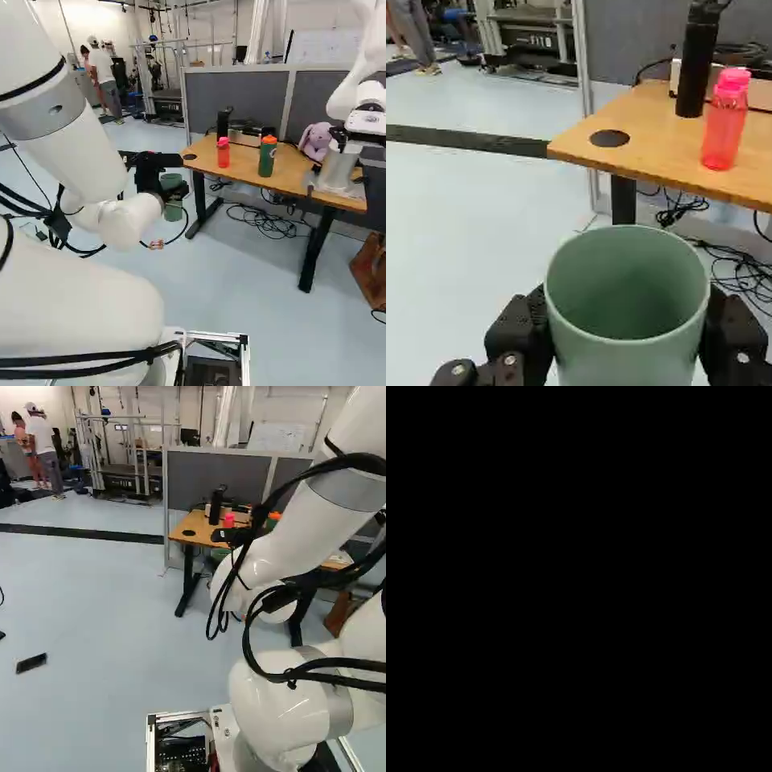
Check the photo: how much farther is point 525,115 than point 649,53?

Around 67.6 in, I think.

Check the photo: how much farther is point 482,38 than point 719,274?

Around 98.8 in, I think.

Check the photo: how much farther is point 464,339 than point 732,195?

Around 22.9 in, I think.

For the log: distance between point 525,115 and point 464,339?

Approximately 82.5 in.

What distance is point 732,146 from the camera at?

20.7 in.

